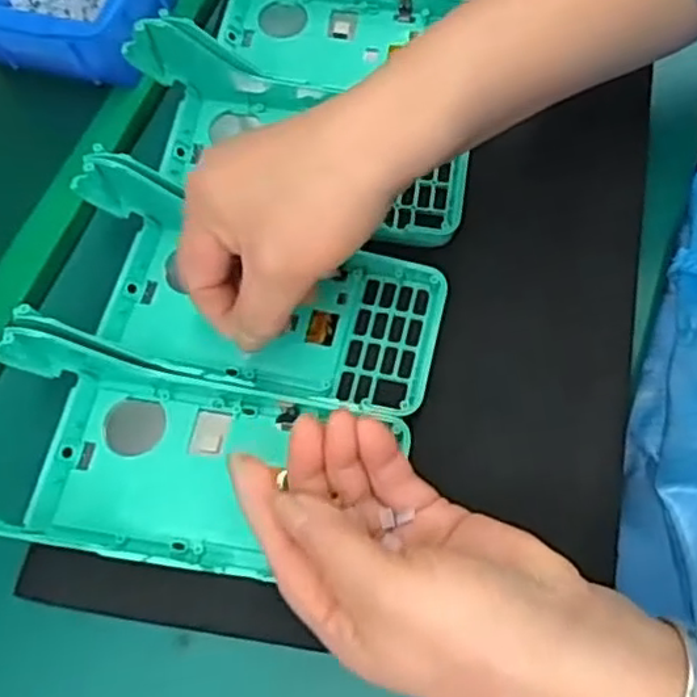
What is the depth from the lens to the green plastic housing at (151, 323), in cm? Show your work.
Edge pixels: (74, 185), (442, 321)
Physical size parallel to the image plane: about 17.8 cm
Size in pixels = sqrt((442 - 74)^2 + (321 - 185)^2) = 392 px
Focal length: about 770 px
Distance = focal length * physical size / size in pixels = 770 * 17.8 / 392 = 35.0 cm
